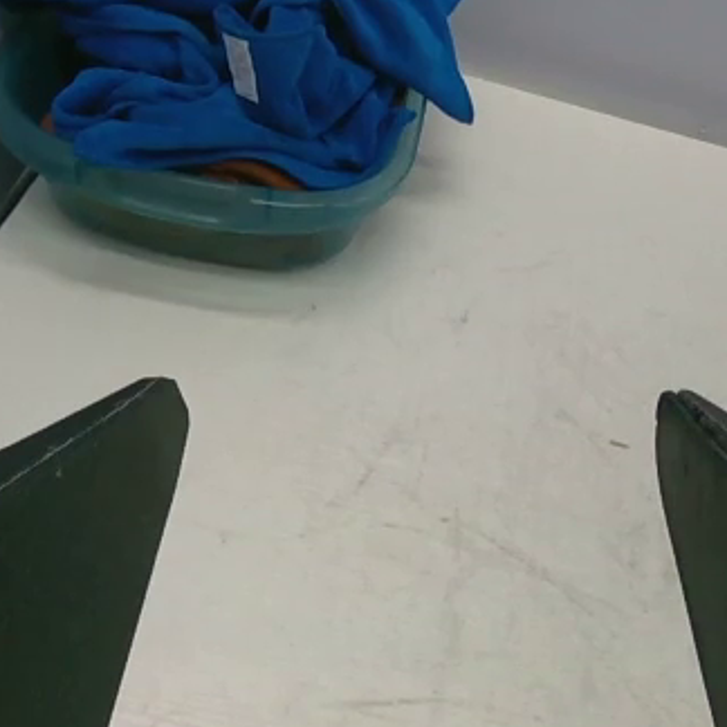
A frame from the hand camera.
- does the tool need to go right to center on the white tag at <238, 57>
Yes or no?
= no
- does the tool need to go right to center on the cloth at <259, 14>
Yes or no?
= no
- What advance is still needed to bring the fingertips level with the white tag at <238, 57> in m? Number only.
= 0.324
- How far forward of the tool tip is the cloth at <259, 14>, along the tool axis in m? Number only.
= 0.362
